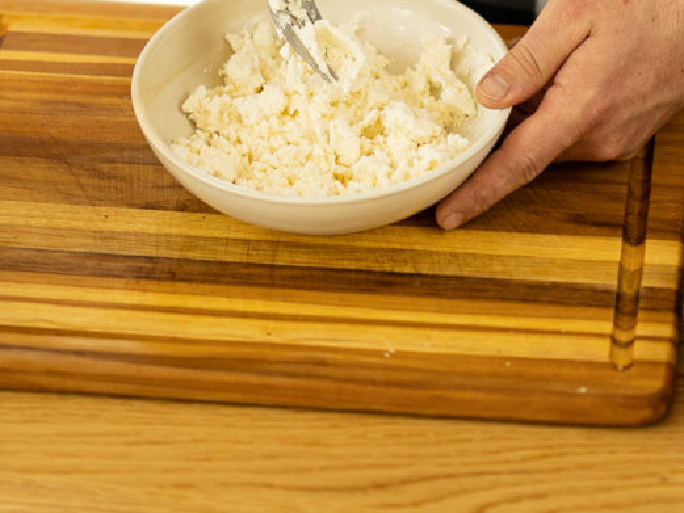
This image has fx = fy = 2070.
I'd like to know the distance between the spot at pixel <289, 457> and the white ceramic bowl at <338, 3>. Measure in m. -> The distance of the spot at pixel <289, 457> from the white ceramic bowl at <338, 3> is about 0.292 meters.
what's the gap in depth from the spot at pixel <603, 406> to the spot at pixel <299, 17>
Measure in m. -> Measured from the camera, the spot at pixel <299, 17> sits behind the spot at pixel <603, 406> by 0.154 meters.
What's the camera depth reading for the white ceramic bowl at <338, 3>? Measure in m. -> The z-distance from the camera to the white ceramic bowl at <338, 3> is 1.152 meters.
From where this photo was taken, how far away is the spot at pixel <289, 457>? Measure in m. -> The distance between the lens and the spot at pixel <289, 457> is 0.953 meters.
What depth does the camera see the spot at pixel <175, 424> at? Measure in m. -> The spot at pixel <175, 424> has a depth from the camera of 0.966 meters.
